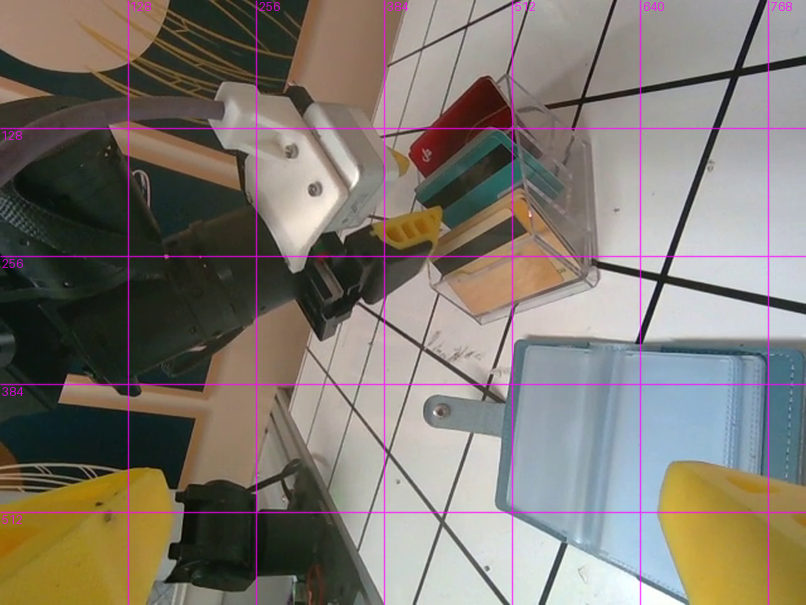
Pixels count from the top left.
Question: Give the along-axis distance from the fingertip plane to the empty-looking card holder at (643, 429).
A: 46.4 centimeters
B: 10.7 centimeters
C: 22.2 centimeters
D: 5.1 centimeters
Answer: B

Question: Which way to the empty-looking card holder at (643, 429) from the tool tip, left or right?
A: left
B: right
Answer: B

